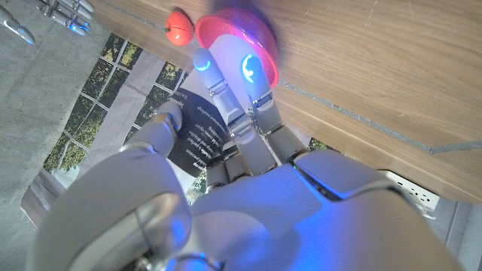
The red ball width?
It's about 5.7 cm across.

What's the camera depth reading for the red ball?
34.1 cm, roughly.

